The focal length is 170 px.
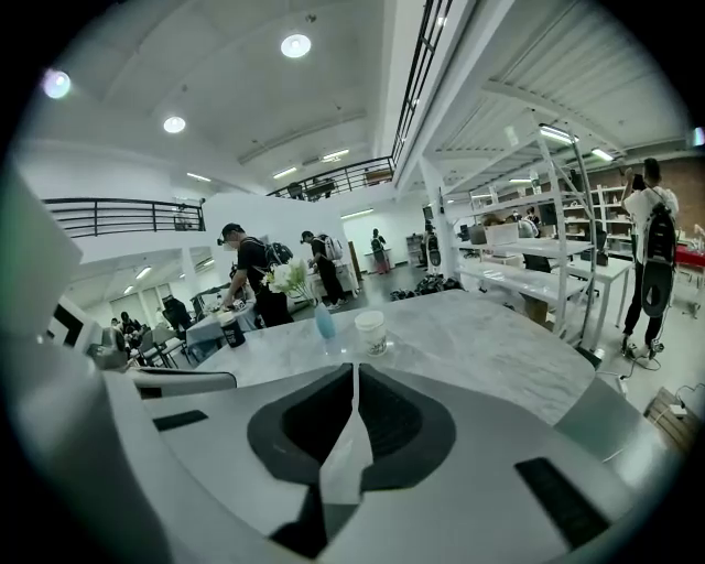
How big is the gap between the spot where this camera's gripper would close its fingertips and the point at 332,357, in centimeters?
37.9

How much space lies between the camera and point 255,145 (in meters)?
4.35

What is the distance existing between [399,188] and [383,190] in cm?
51.0

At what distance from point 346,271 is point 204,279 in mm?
4182

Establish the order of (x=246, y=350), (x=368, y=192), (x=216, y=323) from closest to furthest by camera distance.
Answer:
(x=246, y=350) < (x=216, y=323) < (x=368, y=192)

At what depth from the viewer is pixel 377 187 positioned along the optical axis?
15.317 feet

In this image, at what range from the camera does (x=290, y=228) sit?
3583 mm

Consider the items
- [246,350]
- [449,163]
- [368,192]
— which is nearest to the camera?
[246,350]

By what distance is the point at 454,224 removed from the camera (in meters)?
2.47

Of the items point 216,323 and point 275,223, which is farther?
point 275,223

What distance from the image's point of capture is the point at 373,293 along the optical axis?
342.4 cm

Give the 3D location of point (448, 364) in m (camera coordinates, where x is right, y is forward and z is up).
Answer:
(0.199, 0.311, -0.170)

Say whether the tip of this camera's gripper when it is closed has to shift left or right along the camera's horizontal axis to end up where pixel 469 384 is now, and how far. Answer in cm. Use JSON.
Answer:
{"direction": "right", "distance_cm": 21.4}

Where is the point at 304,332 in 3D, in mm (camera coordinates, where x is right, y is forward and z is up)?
(-213, 660, -195)

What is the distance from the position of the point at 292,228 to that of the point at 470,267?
3.71 m

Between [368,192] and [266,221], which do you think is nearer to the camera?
[266,221]

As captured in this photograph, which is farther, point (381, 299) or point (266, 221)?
point (266, 221)

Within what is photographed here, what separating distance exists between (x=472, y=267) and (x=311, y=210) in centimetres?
348.8

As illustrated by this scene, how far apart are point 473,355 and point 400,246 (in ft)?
17.78

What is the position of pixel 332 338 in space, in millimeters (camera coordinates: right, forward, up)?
(-83, 555, -185)

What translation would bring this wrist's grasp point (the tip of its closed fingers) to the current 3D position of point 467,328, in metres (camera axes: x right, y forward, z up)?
(0.314, 0.296, -0.068)

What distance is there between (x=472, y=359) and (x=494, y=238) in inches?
70.90

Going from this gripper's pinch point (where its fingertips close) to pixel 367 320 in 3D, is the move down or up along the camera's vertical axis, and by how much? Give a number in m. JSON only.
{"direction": "down", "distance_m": 0.033}

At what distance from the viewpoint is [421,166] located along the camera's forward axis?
97.91 inches

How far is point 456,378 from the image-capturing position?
0.27 m

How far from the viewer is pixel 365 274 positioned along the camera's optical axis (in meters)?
5.55

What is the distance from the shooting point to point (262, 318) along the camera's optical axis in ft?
5.28
